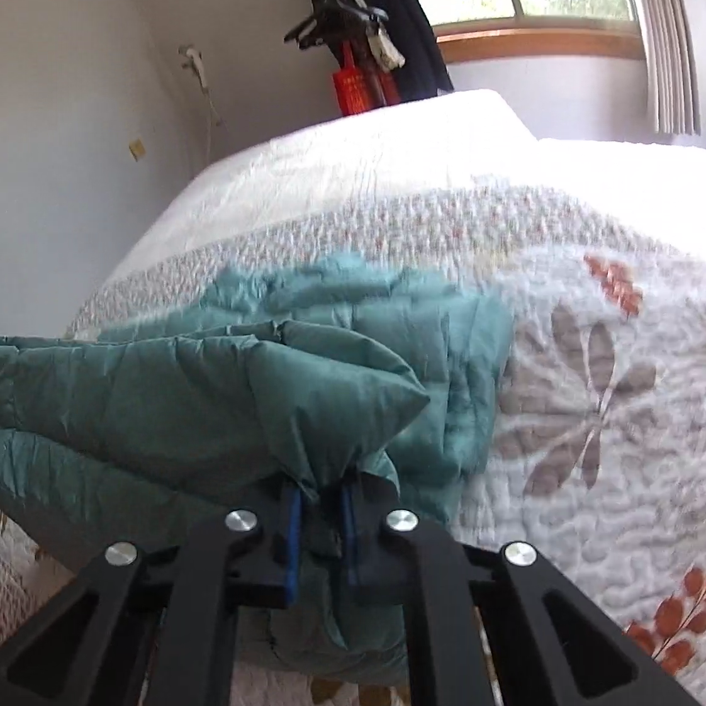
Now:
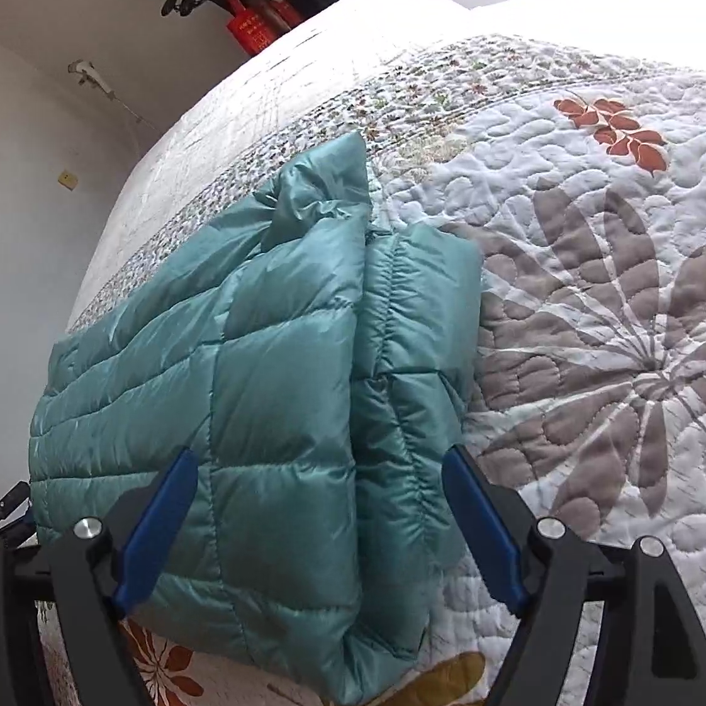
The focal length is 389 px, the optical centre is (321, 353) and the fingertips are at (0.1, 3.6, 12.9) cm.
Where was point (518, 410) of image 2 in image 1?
[519, 418]
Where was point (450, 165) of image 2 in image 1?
[506, 274]
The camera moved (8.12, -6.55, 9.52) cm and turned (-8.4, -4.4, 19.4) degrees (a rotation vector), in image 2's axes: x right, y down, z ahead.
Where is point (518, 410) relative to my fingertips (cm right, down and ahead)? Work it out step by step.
Match in image 1: (519, 418)
Lens distortion: noticeable, but triangulation still works here
Corrected for the turn = (519, 418) rotated by (8.4, 4.4, -19.4) degrees = (559, 286)
Disparity in y = 286 − 410 = -124 px
Pixels from centre = 286 − 353 = -67 px
Depth = (focal length × move down − pixels from centre × move ahead) / disparity = (389 × (-6.55) − (-67) × 9.52) / (-124) = (-2547.95 − (-637.84)) / (-124) = -1910.11 / (-124) = 15.4 cm
Right of the camera ≈ 8.7 cm
Down from the camera ≈ 2.5 cm
From the fingertips = (right, down, depth) − fingertips = (8.7, 2.5, 15.4) − (0.1, 3.6, 12.9) = (8.6, -1.1, 2.5) cm
Would the fingertips close on that exact spot? no
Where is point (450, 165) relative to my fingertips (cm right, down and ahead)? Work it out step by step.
Match in image 1: (506, 274)
Lens distortion: too large to triangulate
Estimated depth ≈ 22.1 cm
Right of the camera ≈ 8.4 cm
Down from the camera ≈ -12.2 cm
From the fingertips = (right, down, depth) − fingertips = (8.4, -12.2, 22.1) − (0.1, 3.6, 12.9) = (8.3, -15.8, 9.2) cm
Would the fingertips close on that exact spot? no
